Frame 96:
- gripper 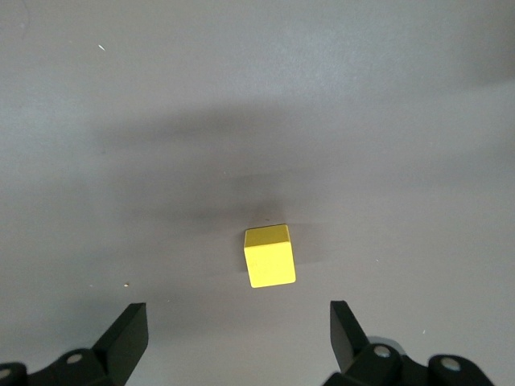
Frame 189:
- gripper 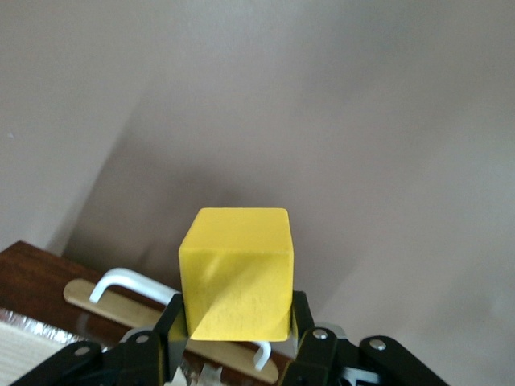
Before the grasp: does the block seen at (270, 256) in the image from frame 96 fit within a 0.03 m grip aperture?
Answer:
no
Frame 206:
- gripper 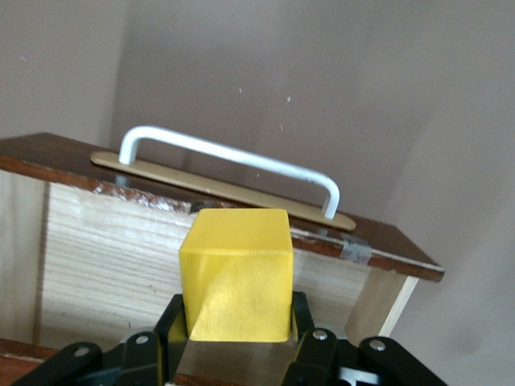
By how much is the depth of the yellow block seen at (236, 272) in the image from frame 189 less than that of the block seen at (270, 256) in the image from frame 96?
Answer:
0.197 m
